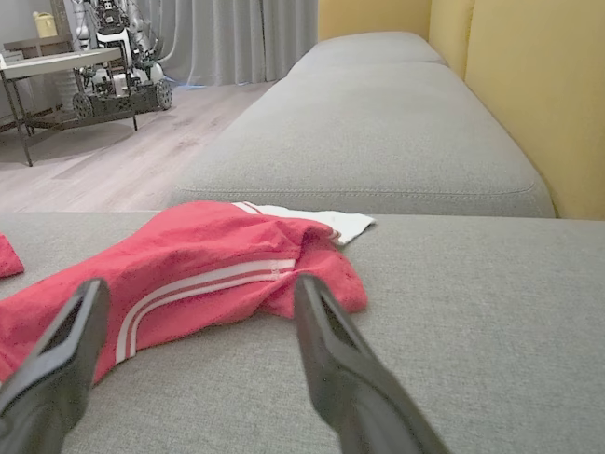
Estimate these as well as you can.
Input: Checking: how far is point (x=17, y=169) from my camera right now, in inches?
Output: ~71.7 in
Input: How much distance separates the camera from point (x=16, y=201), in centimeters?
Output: ~148.2 cm
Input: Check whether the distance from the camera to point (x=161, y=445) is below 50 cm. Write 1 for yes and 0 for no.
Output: 1
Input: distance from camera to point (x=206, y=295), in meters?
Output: ~0.307 m
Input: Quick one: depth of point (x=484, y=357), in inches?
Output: ~11.4 in
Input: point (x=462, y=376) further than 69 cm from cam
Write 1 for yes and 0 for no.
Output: 0
